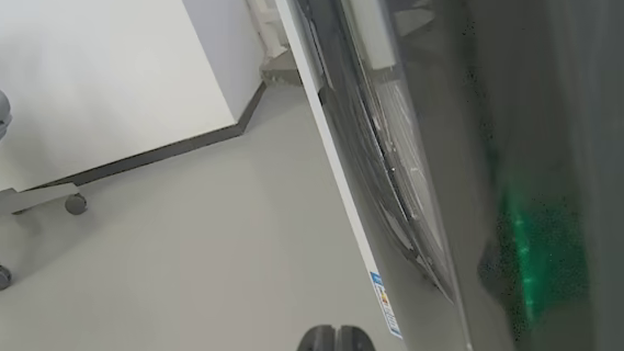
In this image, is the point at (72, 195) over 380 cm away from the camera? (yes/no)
no
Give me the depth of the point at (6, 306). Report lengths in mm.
about 1366 mm
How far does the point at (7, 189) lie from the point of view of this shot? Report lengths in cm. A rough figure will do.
about 215 cm
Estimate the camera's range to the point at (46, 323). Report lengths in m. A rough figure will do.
about 1.21 m
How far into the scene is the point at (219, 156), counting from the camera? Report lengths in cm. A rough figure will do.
about 186 cm
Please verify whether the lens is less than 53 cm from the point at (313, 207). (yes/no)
no
